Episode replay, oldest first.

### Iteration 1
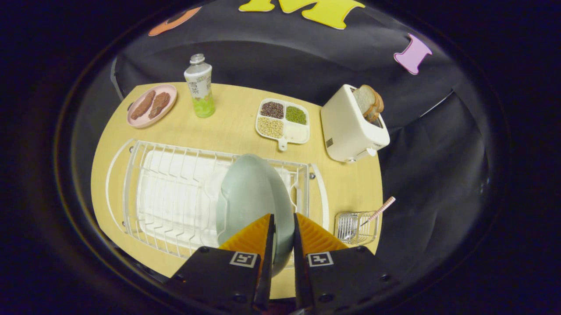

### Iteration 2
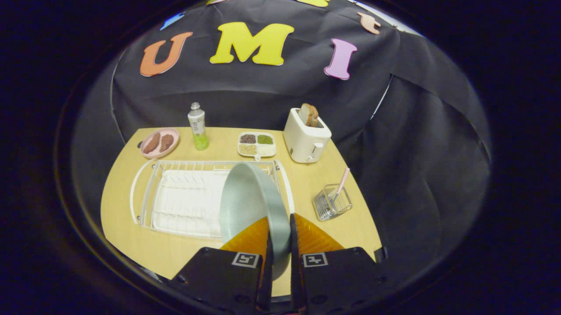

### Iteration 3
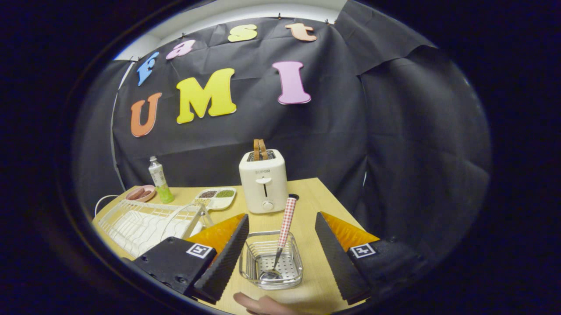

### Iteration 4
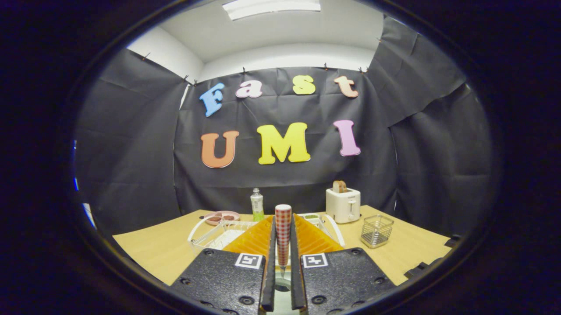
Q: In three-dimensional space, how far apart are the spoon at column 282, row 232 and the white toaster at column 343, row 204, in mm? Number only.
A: 548
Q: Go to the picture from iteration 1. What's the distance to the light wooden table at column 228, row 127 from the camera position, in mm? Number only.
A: 378
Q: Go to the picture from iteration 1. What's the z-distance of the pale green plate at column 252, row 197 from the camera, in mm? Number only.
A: 209
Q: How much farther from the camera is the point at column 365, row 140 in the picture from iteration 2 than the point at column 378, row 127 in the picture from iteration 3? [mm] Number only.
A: 319
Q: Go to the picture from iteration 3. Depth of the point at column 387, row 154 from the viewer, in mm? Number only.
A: 576
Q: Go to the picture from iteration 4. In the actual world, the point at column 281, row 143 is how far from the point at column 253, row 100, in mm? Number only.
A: 463
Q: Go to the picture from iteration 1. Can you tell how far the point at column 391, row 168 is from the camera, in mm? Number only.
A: 733
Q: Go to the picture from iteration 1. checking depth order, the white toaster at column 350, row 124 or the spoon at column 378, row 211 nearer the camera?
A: spoon
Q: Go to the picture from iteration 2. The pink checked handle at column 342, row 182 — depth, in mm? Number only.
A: 393
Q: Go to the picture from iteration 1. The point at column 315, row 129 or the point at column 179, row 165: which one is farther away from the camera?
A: point at column 315, row 129
